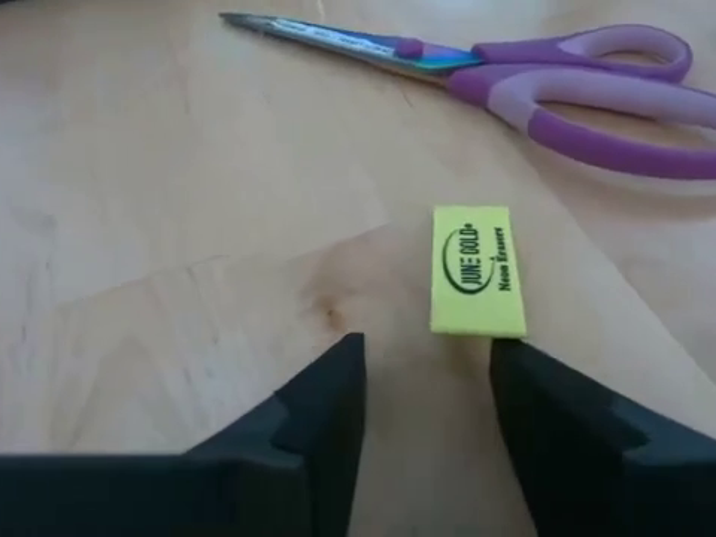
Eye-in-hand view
**Find the purple-handled scissors and give the pixel.**
column 578, row 90

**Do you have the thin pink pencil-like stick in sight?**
No

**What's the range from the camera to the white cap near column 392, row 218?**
Not found

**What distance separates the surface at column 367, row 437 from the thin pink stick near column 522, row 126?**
Not visible

